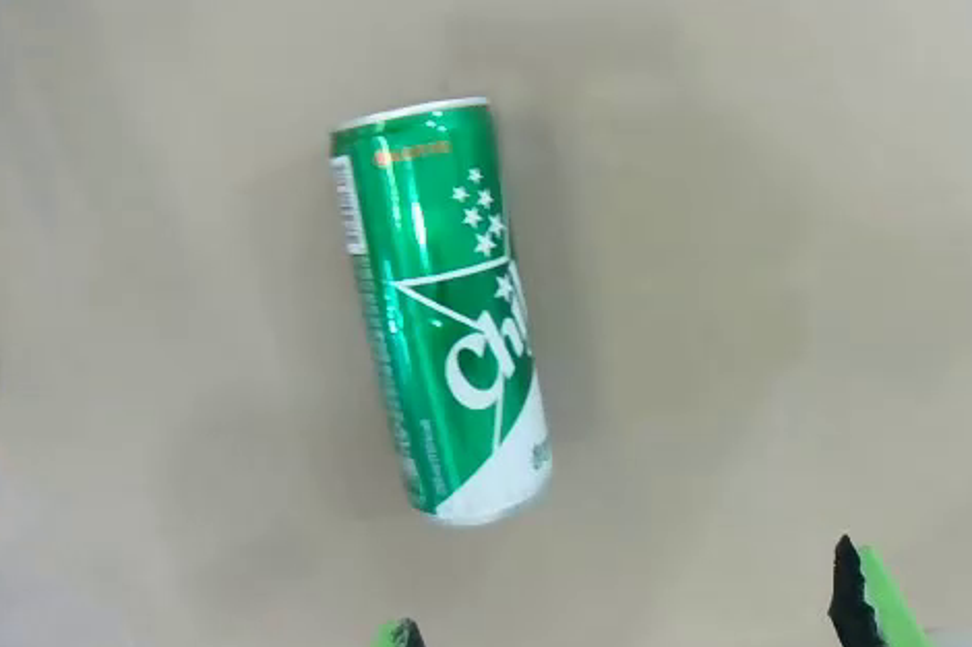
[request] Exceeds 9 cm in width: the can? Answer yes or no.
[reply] no
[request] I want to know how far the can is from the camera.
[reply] The photo places the can at a depth of 21.7 cm.
